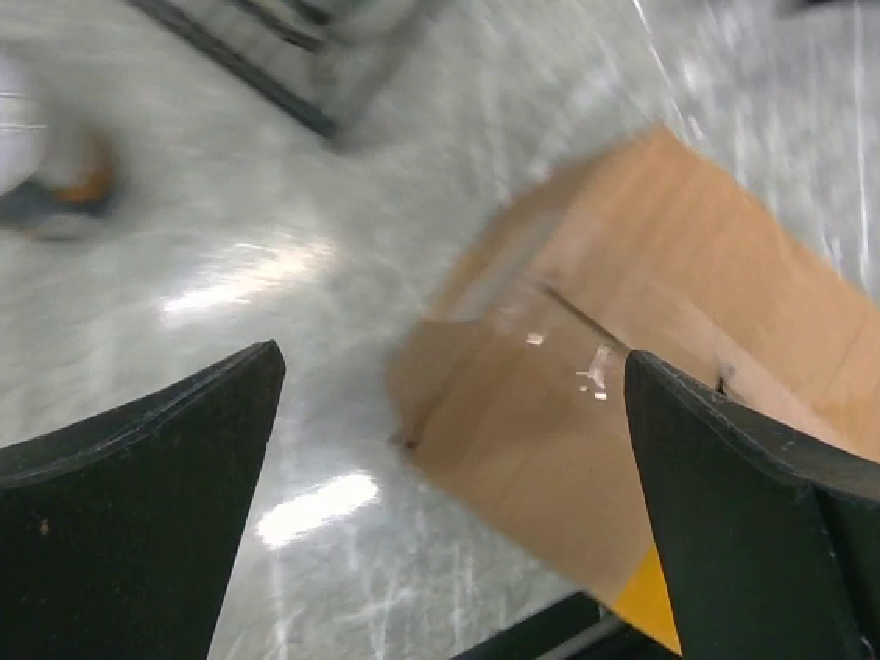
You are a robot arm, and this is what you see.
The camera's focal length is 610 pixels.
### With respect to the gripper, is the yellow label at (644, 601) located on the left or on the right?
right

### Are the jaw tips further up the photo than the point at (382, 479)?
yes

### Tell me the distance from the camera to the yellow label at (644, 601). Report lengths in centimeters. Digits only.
21.8

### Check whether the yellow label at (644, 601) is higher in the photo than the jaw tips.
no

